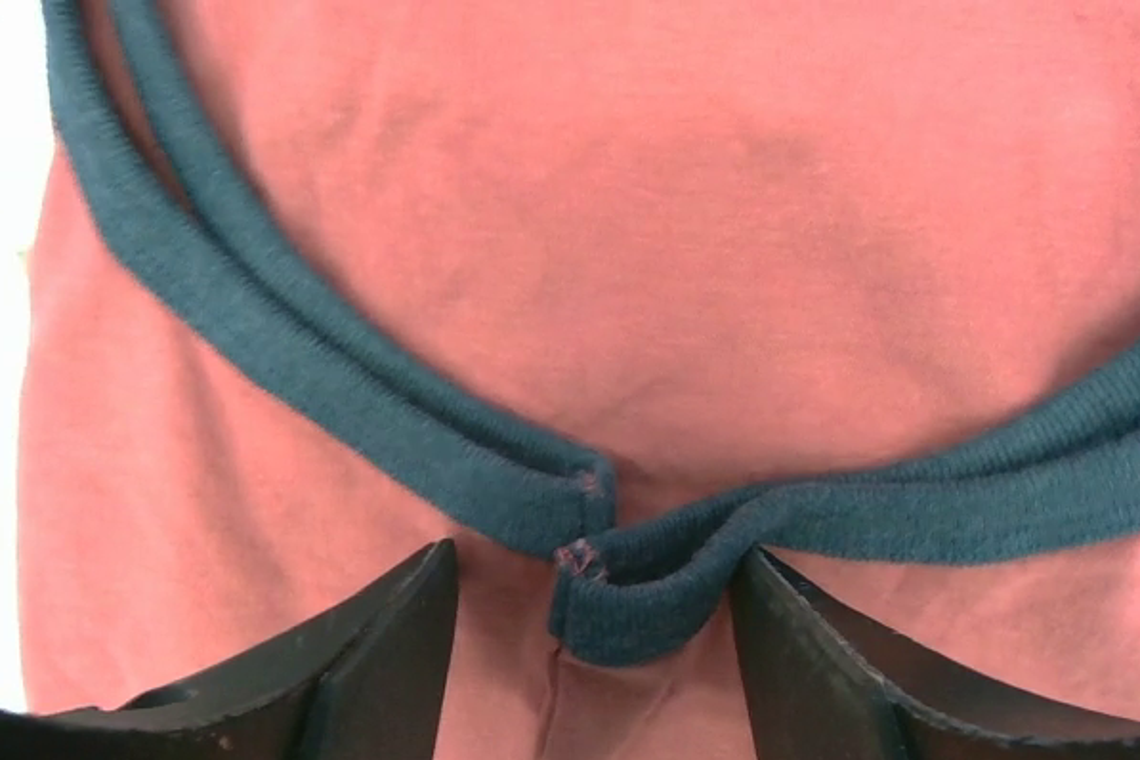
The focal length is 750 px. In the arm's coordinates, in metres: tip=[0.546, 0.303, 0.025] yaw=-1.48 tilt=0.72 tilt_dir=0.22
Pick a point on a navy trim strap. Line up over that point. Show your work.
Navy trim strap: pixel (1087, 468)
Where the gripper would land: (592, 560)
Offset right in the image: about 0.080 m
Offset up in the image: about 0.024 m
Image right, in the arm's axes = (cos(yaw), sin(yaw)) = (cos(-1.48), sin(-1.48)) = (0.091, -0.996)
Image up, in the arm's axes = (-sin(yaw), cos(yaw)) = (0.996, 0.091)
Move = offset right * image right + offset up * image up = 0.080 * (0.091, -0.996) + 0.024 * (0.996, 0.091) = (0.031, -0.077) m
Target = tip + move = (0.546, 0.303) + (0.031, -0.077) = (0.577, 0.226) m
Distance to move = sqrt(0.031^2 + (-0.077)^2) = 0.083 m
Lined up to begin with (within 0.02 m)? 0.083 >= 0.02, so no
